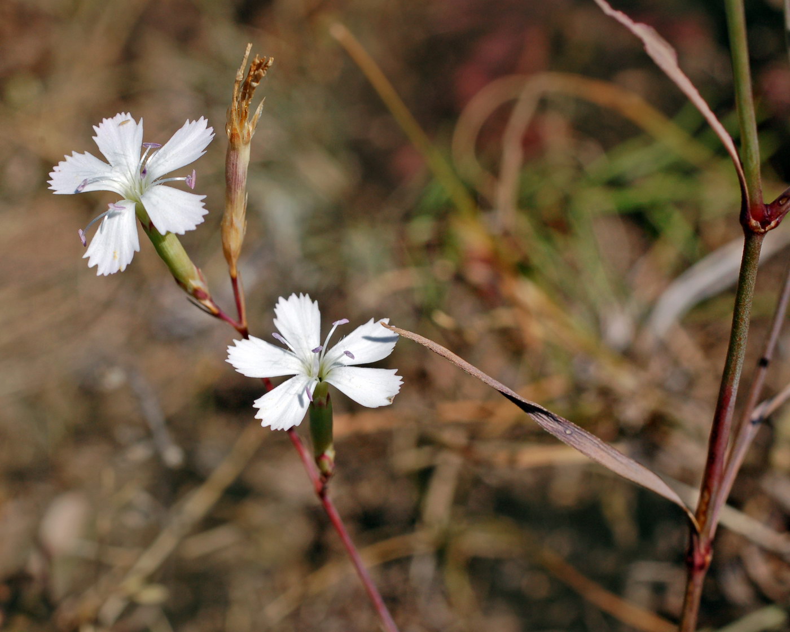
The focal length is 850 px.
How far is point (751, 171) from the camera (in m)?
0.090
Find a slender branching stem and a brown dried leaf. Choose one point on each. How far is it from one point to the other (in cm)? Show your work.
Slender branching stem: at (325, 501), depth ~ 10.7 cm
Brown dried leaf: at (564, 429), depth ~ 9.9 cm
Difference across the image ~ 3.0 cm
Depth difference = 10.7 - 9.9 = 0.8 cm
Straight-line distance = sqrt(difference across the image**2 + depth difference**2) = sqrt(3.0**2 + 0.8**2) = 3.1 cm
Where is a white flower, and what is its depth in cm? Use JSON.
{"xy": [314, 361], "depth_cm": 10.6}
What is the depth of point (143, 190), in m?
0.106
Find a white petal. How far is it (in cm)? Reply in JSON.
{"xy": [365, 385], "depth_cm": 10.2}
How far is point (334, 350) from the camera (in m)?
0.105
